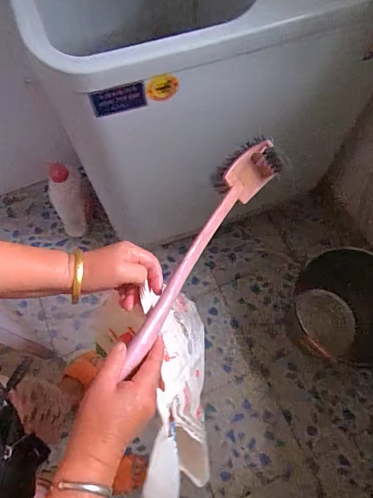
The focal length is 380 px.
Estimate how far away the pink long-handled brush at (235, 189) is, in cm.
48.5
